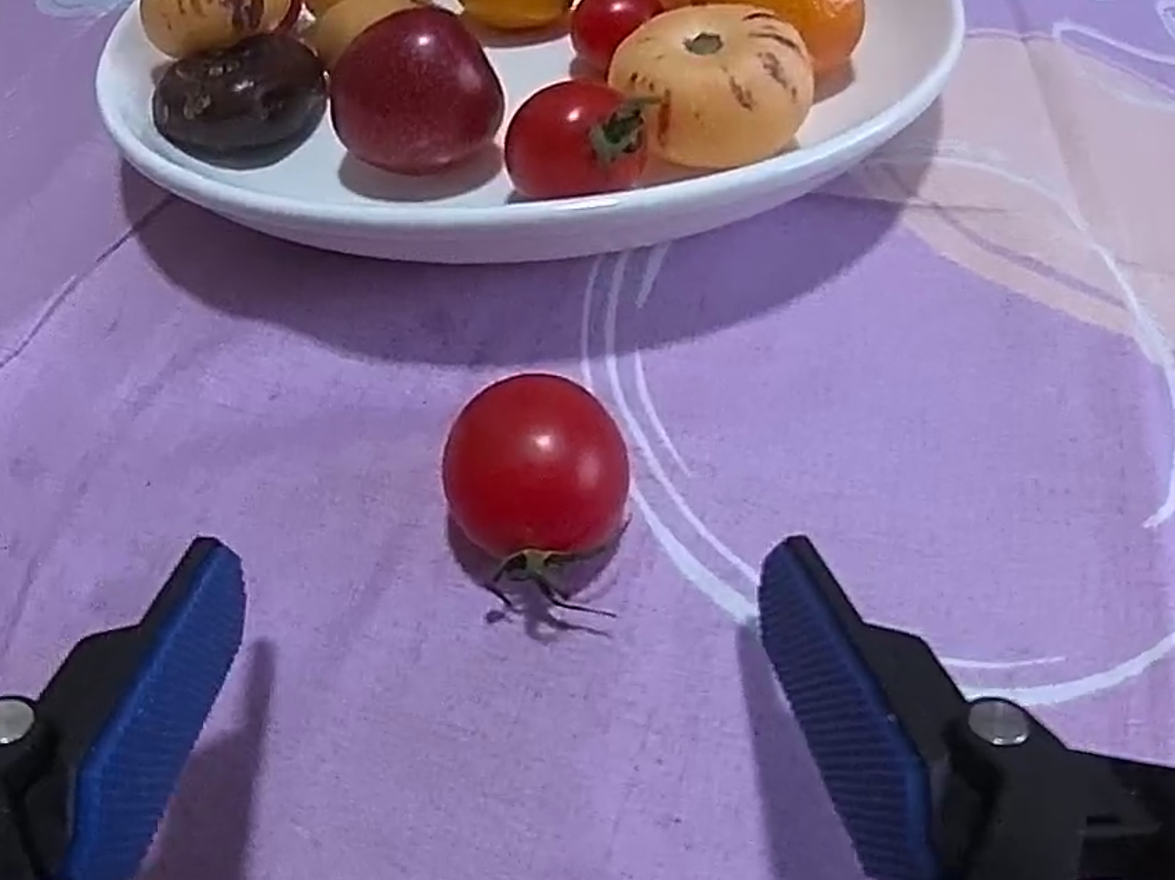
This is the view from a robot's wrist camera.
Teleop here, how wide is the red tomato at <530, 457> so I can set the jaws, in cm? I'd put it at 3.0 cm.
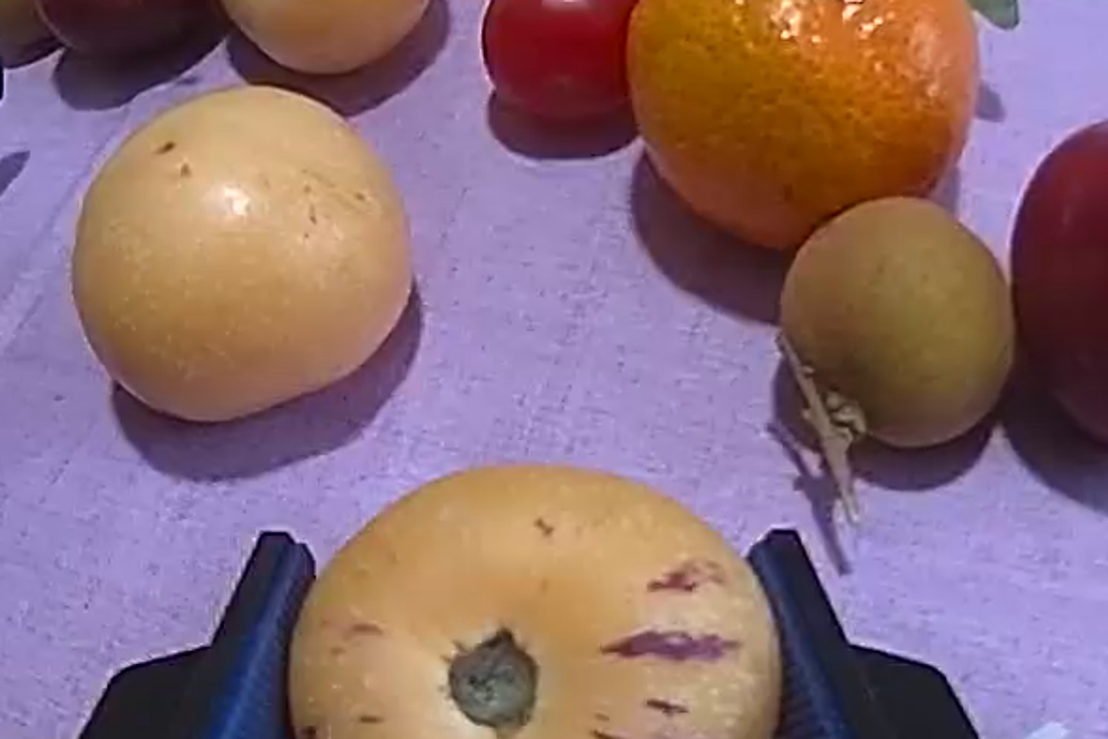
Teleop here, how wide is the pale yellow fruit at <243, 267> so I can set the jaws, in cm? I'd put it at 4.4 cm.
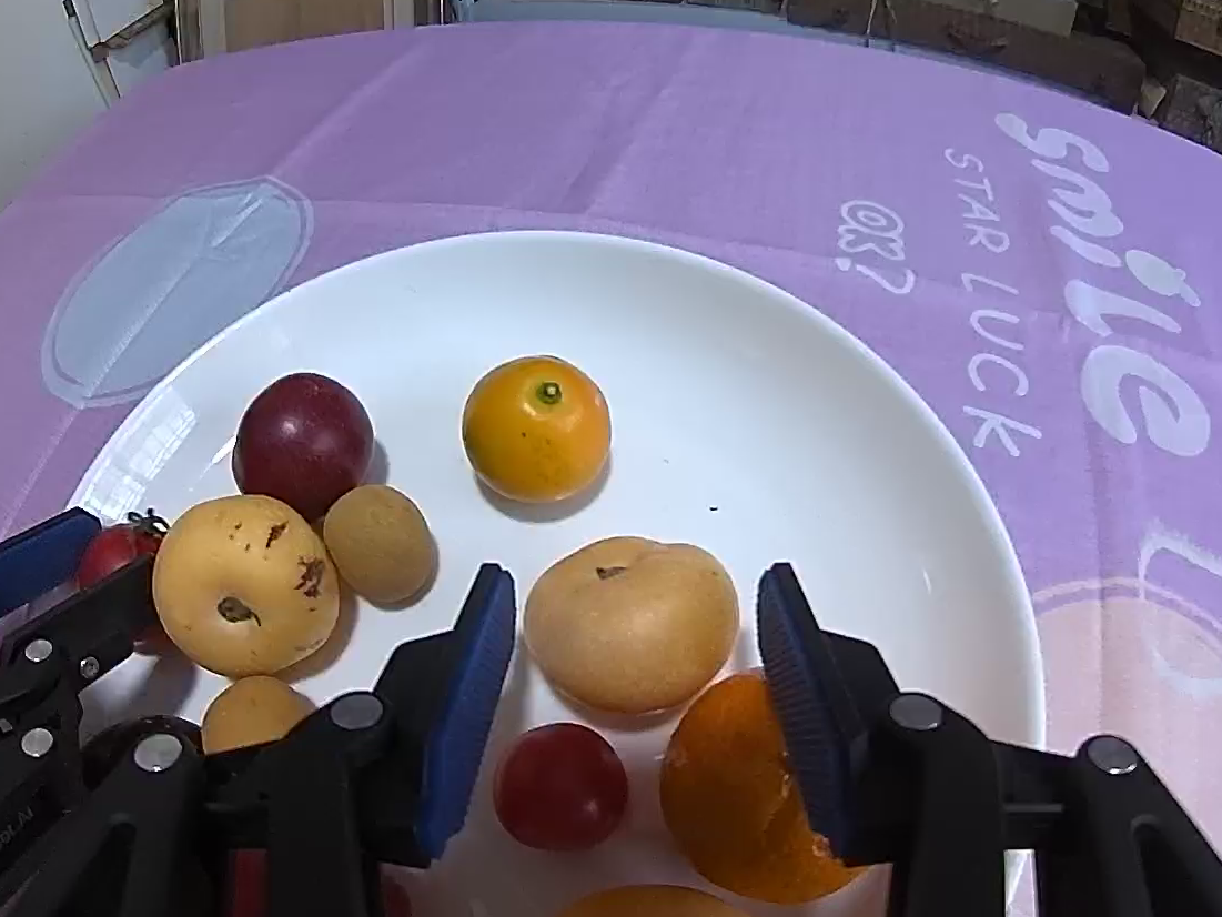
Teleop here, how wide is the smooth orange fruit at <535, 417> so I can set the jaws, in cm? I'd put it at 3.6 cm.
